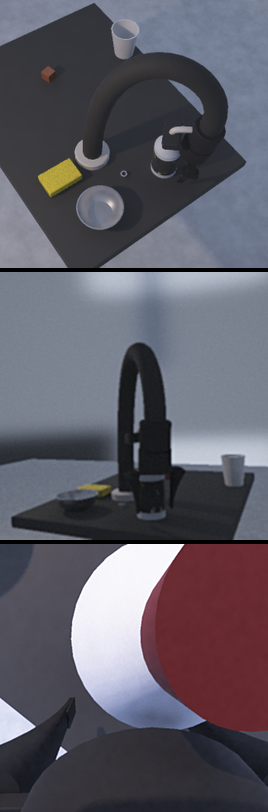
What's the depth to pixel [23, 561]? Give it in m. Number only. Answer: 0.158
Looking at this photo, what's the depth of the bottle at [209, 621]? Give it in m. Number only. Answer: 0.027
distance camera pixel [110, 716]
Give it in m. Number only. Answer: 0.182
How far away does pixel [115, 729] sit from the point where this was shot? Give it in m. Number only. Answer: 0.185
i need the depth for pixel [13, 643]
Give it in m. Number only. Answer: 0.164
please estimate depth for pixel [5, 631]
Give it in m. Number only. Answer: 0.162
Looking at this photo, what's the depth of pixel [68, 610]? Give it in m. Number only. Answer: 0.166
